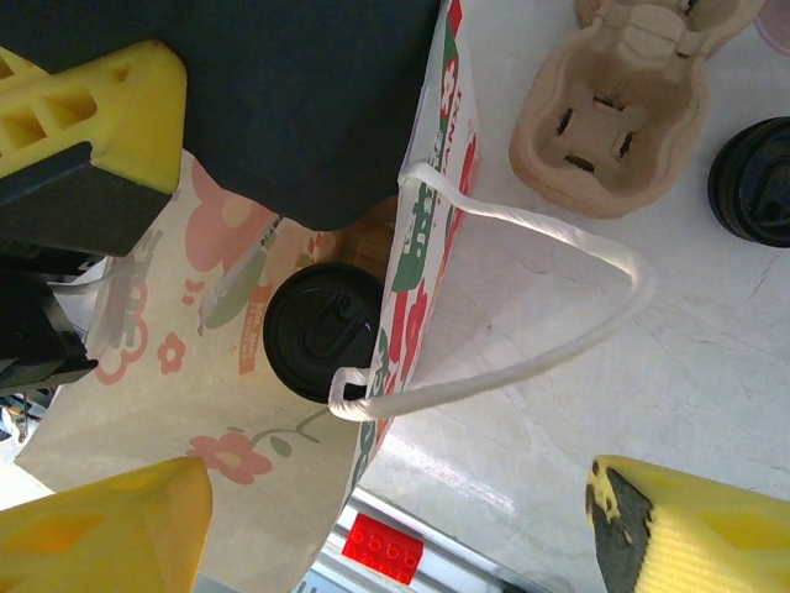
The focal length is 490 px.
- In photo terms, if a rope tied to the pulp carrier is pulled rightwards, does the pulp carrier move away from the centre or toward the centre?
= away from the centre
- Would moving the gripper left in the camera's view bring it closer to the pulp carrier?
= no
